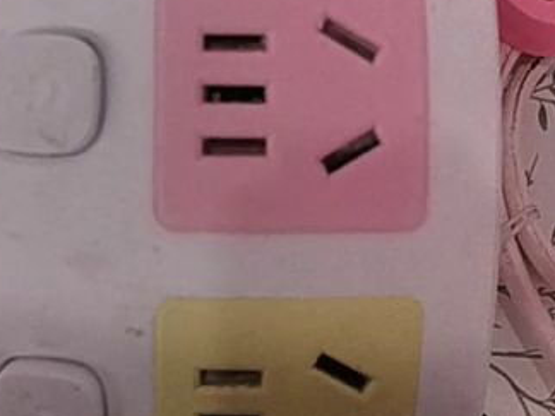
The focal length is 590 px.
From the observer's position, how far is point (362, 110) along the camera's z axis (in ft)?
0.219

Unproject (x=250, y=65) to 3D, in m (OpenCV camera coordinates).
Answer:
(-0.003, -0.016, 0.066)

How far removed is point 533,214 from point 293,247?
0.096 metres

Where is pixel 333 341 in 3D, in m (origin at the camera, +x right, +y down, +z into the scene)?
(0.007, 0.016, 0.069)

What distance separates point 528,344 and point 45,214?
149mm

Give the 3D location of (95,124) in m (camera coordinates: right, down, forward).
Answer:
(-0.021, -0.010, 0.065)

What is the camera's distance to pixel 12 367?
0.068m

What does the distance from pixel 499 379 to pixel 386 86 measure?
0.430 feet

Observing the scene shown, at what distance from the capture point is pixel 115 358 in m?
0.068

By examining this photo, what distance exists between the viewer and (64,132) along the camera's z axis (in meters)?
0.065

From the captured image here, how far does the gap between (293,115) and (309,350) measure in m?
0.028

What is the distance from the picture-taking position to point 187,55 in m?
0.065

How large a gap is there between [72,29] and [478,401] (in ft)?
0.230

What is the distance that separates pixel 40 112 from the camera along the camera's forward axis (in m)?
0.065

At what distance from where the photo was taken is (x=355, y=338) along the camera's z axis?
0.070m

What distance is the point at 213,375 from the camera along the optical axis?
0.226ft

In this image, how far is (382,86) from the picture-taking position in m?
0.067
